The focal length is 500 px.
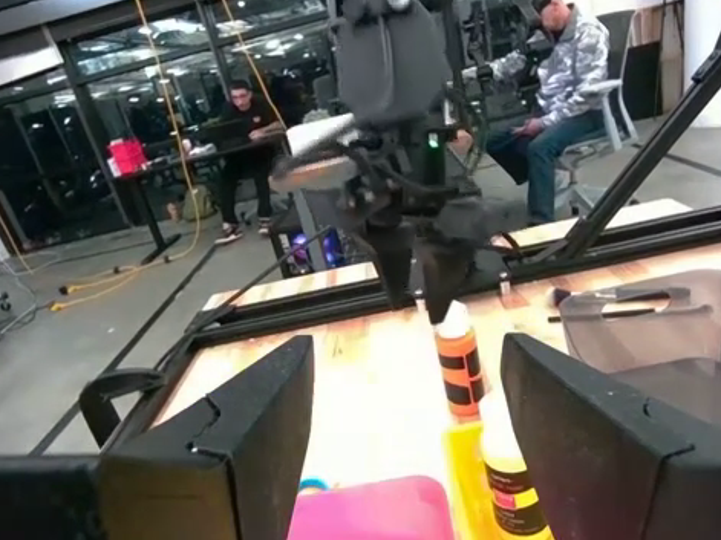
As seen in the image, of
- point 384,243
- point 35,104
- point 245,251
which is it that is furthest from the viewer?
point 35,104

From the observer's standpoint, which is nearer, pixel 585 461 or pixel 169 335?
pixel 585 461

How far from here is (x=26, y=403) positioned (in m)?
2.580

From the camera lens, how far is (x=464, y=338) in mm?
407

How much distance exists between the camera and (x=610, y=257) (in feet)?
1.998

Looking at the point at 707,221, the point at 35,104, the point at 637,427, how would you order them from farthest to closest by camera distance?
the point at 35,104 → the point at 707,221 → the point at 637,427

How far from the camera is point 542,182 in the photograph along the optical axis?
2.336m

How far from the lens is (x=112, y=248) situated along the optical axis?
4899mm

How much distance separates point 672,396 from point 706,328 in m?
0.073

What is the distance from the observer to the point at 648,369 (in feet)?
1.394

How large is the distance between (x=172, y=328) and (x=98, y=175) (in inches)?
106.11

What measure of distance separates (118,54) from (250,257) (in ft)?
7.582

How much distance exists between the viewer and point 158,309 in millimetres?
3076

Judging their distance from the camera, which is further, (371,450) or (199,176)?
(199,176)

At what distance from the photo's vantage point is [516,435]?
9.8cm

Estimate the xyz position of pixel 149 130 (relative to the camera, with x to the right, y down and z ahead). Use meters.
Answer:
(-1.945, -1.283, 4.589)

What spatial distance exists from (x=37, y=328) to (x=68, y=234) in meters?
1.700

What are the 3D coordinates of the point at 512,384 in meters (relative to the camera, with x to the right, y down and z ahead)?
(0.031, 0.023, 0.099)

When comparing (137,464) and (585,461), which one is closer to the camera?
(137,464)

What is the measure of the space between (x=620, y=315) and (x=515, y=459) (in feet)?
0.702

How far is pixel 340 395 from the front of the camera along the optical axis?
504mm

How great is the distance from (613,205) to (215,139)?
3493 millimetres

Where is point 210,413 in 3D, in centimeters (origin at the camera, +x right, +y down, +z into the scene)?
(-2.1, 2.0, 6.8)
